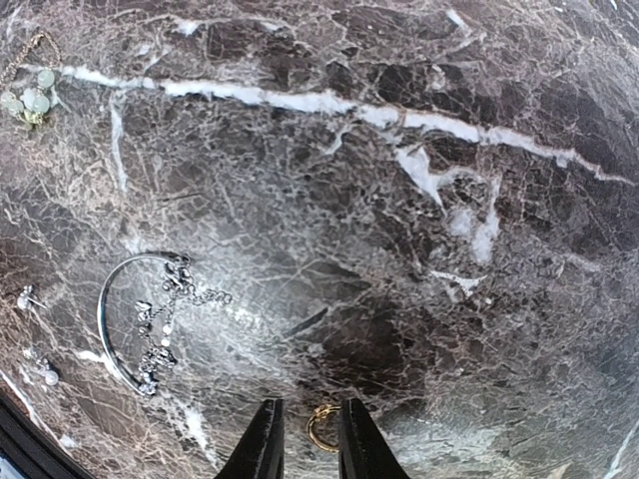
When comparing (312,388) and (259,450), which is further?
(312,388)

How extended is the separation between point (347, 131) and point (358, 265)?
41 mm

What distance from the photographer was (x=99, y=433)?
0.407 ft

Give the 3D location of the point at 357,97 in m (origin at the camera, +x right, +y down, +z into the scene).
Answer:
(0.015, -0.044, 0.098)

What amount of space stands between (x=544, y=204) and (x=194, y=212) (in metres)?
0.114

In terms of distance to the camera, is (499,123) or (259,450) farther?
(499,123)

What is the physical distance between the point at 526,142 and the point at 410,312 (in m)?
0.066

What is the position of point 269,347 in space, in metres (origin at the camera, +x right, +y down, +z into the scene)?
(-0.013, 0.035, 0.108)

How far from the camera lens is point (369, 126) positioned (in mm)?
98

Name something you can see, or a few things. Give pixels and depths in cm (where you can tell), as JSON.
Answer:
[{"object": "silver bangle", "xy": [112, 299]}, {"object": "marble tabletop", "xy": [419, 200], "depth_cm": 9.8}, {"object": "gold ring", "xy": [321, 427]}]

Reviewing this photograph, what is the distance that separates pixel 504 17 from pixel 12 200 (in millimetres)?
221

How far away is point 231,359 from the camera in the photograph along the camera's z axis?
0.361ft

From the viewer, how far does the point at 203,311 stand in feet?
0.361

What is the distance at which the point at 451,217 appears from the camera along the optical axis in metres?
0.097

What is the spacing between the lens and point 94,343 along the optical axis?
0.119m

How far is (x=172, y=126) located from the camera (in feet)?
0.349

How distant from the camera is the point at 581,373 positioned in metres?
0.093

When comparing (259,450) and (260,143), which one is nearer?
(259,450)
